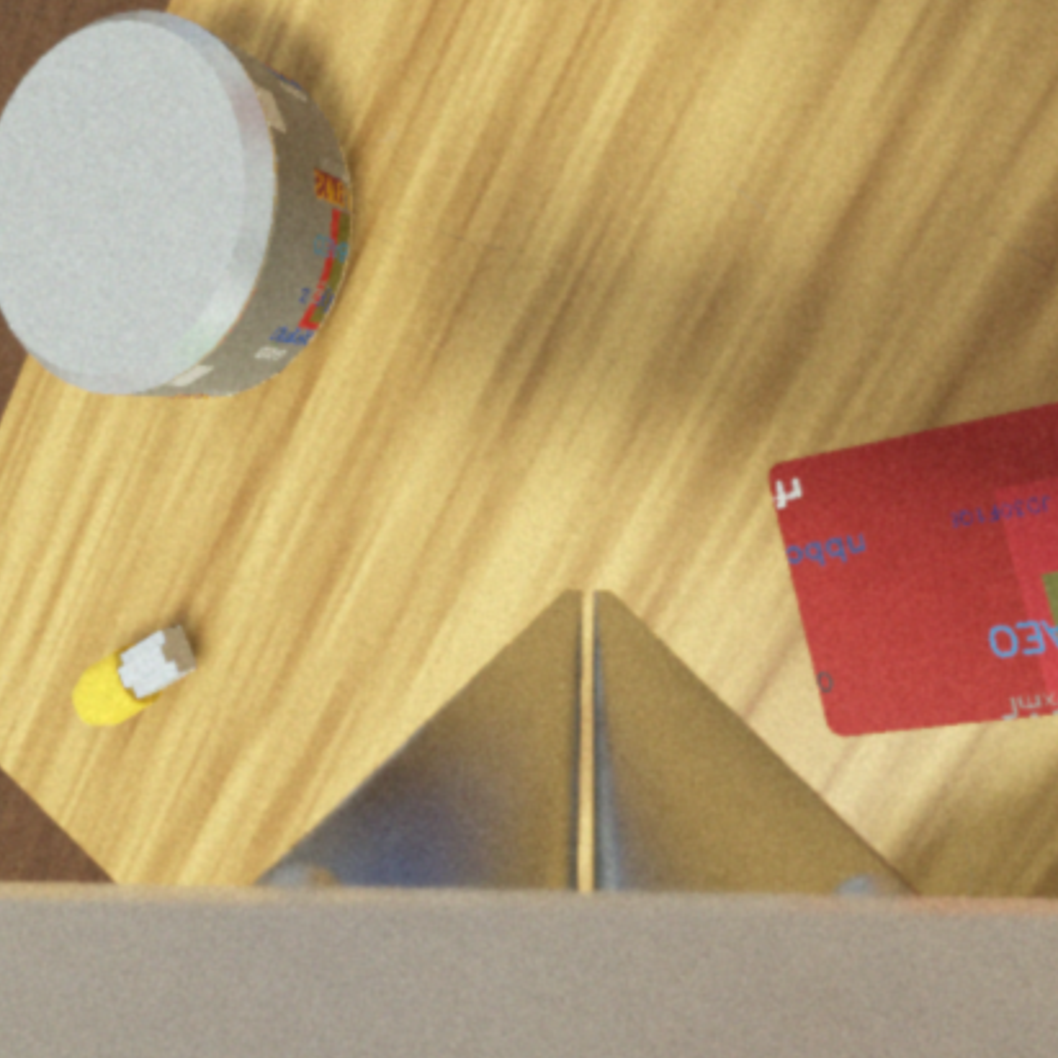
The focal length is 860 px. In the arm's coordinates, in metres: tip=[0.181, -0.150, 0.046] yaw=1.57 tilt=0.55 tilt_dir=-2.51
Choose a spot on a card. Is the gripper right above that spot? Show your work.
Card: pixel (1056, 557)
Going straight down, the gripper lands at: (712, 536)
Error right in the image ≈ 0.062 m
Error up in the image ≈ 0.000 m
Image right, in the arm's axes = (cos(yaw), sin(yaw)) = (cos(1.57), sin(1.57)) = (0.001, 1.000)
Image up, in the arm's axes = (-sin(yaw), cos(yaw)) = (-1.000, 0.001)
Move = error right * image right + error up * image up = 0.062 * (0.001, 1.000) + 0.000 * (-1.000, 0.001) = (0.000, 0.062) m
Goal = tip + move = (0.181, -0.150) + (0.000, 0.062) = (0.181, -0.088) m
Length of the move = sqrt(0.000^2 + 0.062^2) = 0.062 m
Lined up (within 0.02 m)? 0.062 >= 0.02, so no
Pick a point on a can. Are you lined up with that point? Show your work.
Can: pixel (163, 212)
Going straight down, the gripper lands at: (712, 536)
Error right in the image ≈ -0.110 m
Error up in the image ≈ 0.066 m
Image right, in the arm's axes = (cos(yaw), sin(yaw)) = (cos(1.57), sin(1.57)) = (0.001, 1.000)
Image up, in the arm's axes = (-sin(yaw), cos(yaw)) = (-1.000, 0.001)
Move = error right * image right + error up * image up = -0.110 * (0.001, 1.000) + 0.066 * (-1.000, 0.001) = (-0.066, -0.110) m
Goal = tip + move = (0.181, -0.150) + (-0.066, -0.110) = (0.115, -0.260) m
Length of the move = sqrt((-0.066)^2 + (-0.110)^2) = 0.128 m
Lined up (within 0.02 m)? 0.128 >= 0.02, so no
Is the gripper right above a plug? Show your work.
Plug: pixel (132, 678)
Going straight down, the gripper lands at: (712, 536)
Error right in the image ≈ -0.142 m
Error up in the image ≈ -0.042 m
Image right, in the arm's axes = (cos(yaw), sin(yaw)) = (cos(1.57), sin(1.57)) = (0.001, 1.000)
Image up, in the arm's axes = (-sin(yaw), cos(yaw)) = (-1.000, 0.001)
Move = error right * image right + error up * image up = -0.142 * (0.001, 1.000) + (-0.042) * (-1.000, 0.001) = (0.042, -0.142) m
Goal = tip + move = (0.181, -0.150) + (0.042, -0.142) = (0.223, -0.292) m
Length of the move = sqrt(0.042^2 + (-0.142)^2) = 0.148 m
Lined up (within 0.02 m)? 0.148 >= 0.02, so no
